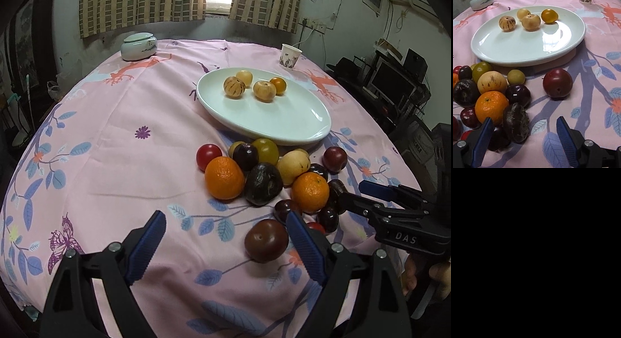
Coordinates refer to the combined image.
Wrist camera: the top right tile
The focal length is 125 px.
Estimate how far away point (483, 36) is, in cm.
28.5
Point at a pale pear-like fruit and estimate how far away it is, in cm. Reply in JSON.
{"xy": [492, 82], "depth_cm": 15.7}
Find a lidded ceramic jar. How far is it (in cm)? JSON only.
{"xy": [481, 0], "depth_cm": 49.9}
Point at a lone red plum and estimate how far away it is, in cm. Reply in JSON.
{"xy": [557, 84], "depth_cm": 15.1}
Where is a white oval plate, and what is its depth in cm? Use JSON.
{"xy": [517, 50], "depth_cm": 24.1}
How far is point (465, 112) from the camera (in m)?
0.16
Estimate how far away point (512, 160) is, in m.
0.13
